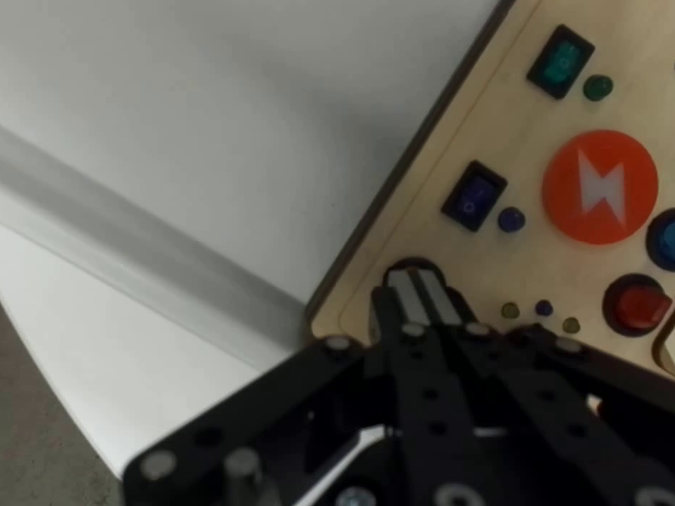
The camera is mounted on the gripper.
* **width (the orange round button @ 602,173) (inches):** 1.6
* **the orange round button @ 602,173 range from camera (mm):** 181
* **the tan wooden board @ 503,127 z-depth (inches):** 7.1
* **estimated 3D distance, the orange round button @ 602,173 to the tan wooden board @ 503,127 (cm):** 3.8
